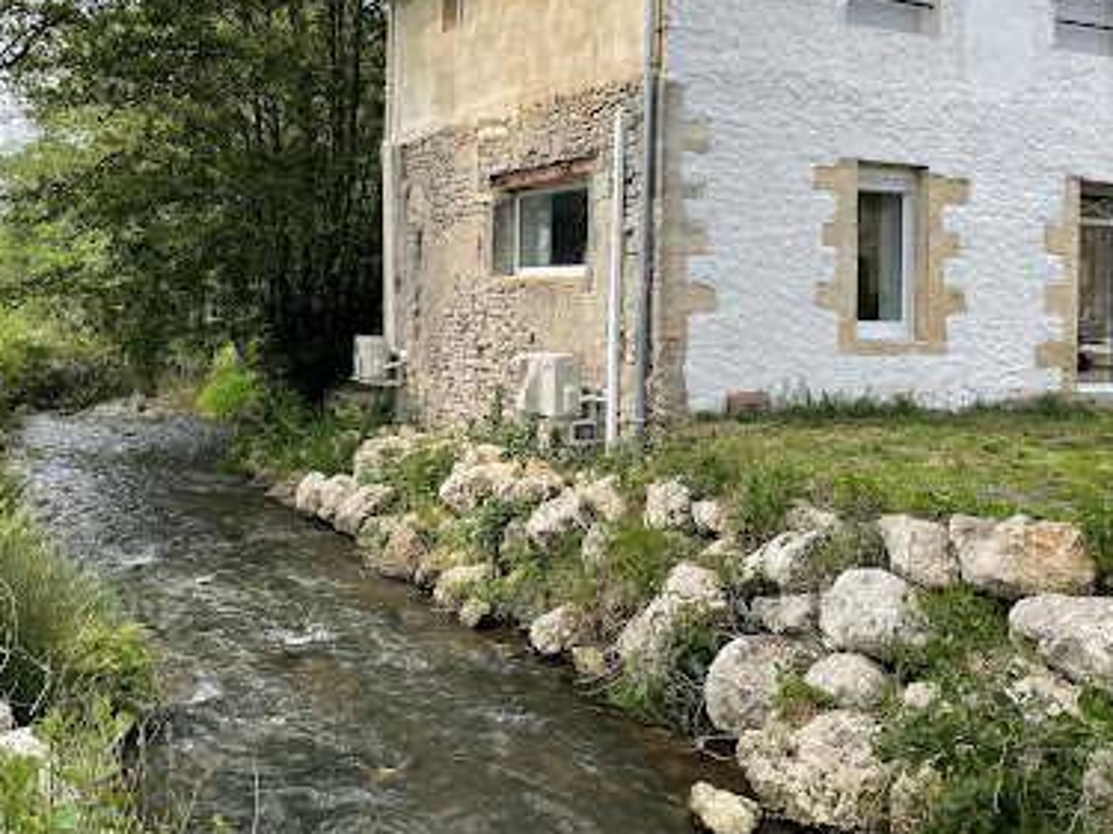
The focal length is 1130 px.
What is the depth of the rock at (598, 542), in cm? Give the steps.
Edges: (603, 521), (588, 563)
True span ~ 29.8 cm
Apparent span = sqrt((603 - 588)**2 + (563 - 521)**2) = 45 px
Distance from the camera = focal length * true span / apparent span = 1130 * 29.8 / 45 = 748.3 cm
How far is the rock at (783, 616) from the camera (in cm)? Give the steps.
Edges: (750, 614), (817, 609)
True span ~ 35.7 cm
Apparent span = sqrt((817 - 750)**2 + (614 - 609)**2) = 67 px
Distance from the camera = focal length * true span / apparent span = 1130 * 35.7 / 67 = 602.1 cm
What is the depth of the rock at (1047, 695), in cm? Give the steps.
Edges: (1003, 691), (1079, 691)
True span ~ 30.8 cm
Apparent span = 1079 - 1003 = 76 px
Distance from the camera = focal length * true span / apparent span = 1130 * 30.8 / 76 = 457.9 cm
